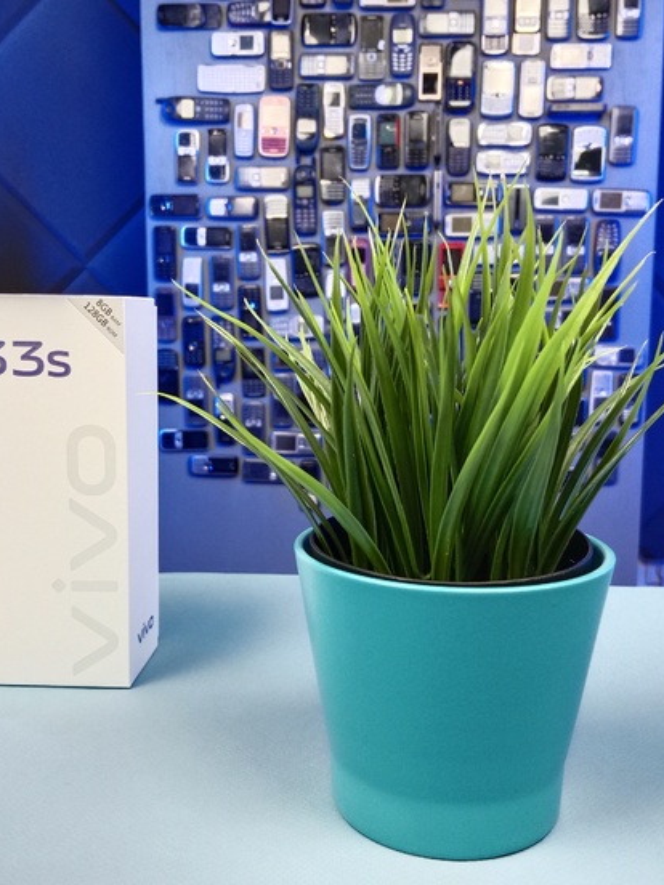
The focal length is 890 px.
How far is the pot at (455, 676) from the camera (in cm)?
30.8
